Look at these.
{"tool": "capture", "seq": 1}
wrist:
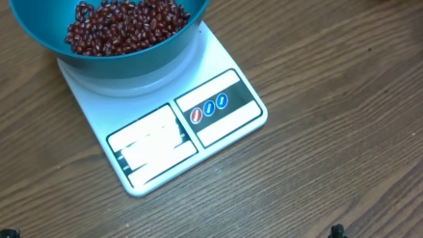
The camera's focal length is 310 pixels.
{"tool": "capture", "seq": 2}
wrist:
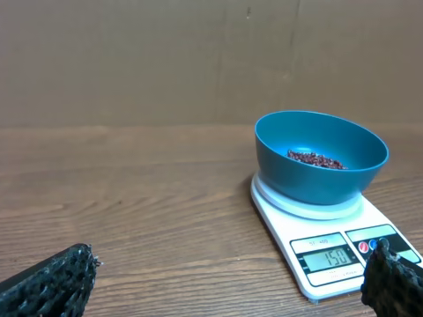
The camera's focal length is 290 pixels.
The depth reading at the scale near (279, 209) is 13.7 inches.
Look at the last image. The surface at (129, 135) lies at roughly 21.9 inches from the camera.
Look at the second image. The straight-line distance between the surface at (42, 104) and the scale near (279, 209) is 18.9 inches.
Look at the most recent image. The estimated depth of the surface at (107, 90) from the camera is 22.3 inches.
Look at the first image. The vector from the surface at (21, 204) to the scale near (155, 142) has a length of 5.4 inches.
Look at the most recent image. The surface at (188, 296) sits 10.7 inches from the camera.
